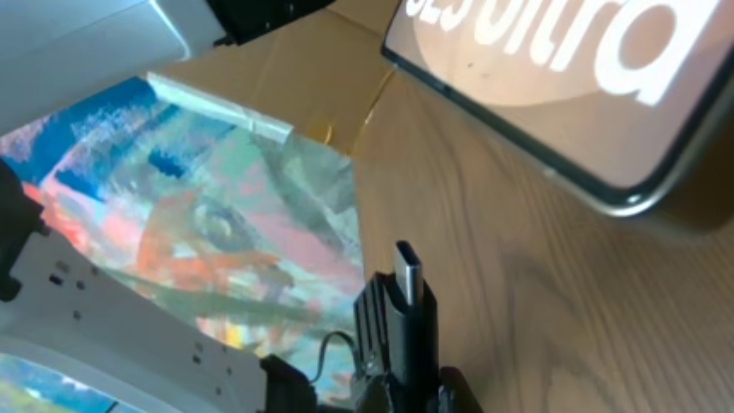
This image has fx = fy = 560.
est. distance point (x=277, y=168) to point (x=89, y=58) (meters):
0.773
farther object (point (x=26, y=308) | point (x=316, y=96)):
point (x=316, y=96)
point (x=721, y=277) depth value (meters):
0.274
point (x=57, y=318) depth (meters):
0.319
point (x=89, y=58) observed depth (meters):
0.209
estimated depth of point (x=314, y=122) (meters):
0.926
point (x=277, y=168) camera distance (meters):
0.980
